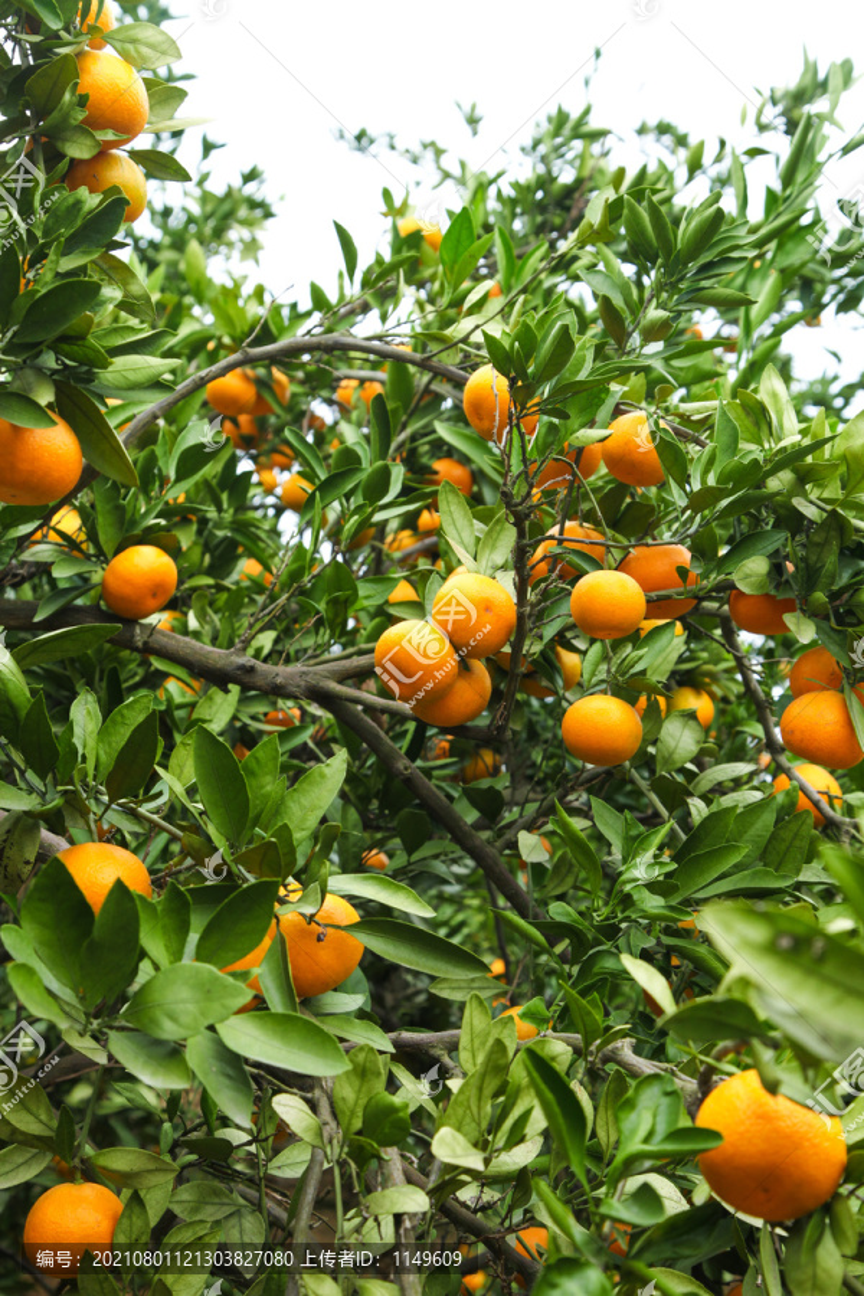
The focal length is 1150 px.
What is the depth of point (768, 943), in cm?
41.6
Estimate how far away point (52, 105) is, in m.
0.72
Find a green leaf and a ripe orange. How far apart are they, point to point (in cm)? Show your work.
Green leaf: pixel (559, 1110), depth ≈ 51.0 cm
Ripe orange: pixel (769, 1151), depth ≈ 48.1 cm
Gap across the image ≈ 8.5 cm
Depth gap = 51.0 - 48.1 = 2.9 cm
Straight-line distance = √(gap across the image² + depth gap²) = √(8.5² + 2.9²) = 9.0 cm
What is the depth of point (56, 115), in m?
0.72
